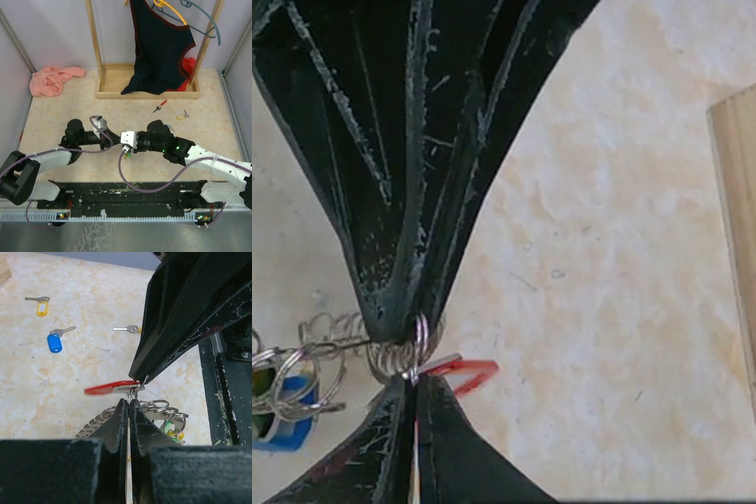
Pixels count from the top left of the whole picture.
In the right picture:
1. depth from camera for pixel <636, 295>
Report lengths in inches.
16.4 in
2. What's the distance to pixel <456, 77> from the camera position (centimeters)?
12.4 cm
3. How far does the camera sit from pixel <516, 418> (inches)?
13.7 in
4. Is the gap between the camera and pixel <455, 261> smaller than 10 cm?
no
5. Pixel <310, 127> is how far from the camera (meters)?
0.158 m
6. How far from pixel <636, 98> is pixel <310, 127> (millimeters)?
338 mm
